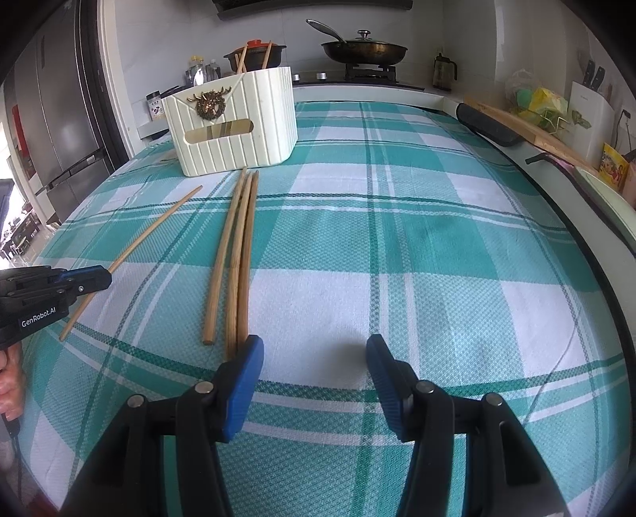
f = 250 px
**Question:** What depth does the camera see point (x=485, y=257) at?
**Answer:** Around 6.2 inches

**Question:** Which is nearer in depth, point (x=307, y=358) or point (x=350, y=456)?
**Answer:** Point (x=350, y=456)

**Question:** the depth at point (x=192, y=274)?
**Answer:** Around 6.6 inches

**Question:** If I'm looking through this camera, how far away is point (x=460, y=236)?
**Answer:** Around 6.8 inches

**Question:** Would you say point (x=182, y=234) is behind point (x=215, y=336), depth-wise, from the camera's view?
**Answer:** Yes

**Question:** Calculate the distance from point (x=215, y=336) to point (x=182, y=234).
**Answer:** Around 4.8 inches

**Question:** how far is point (x=192, y=274) from point (x=307, y=358) in real life
**Answer:** Around 4.2 inches

**Question:** Determine the distance from point (x=350, y=456) to point (x=460, y=236).
**Answer:** Around 7.0 inches

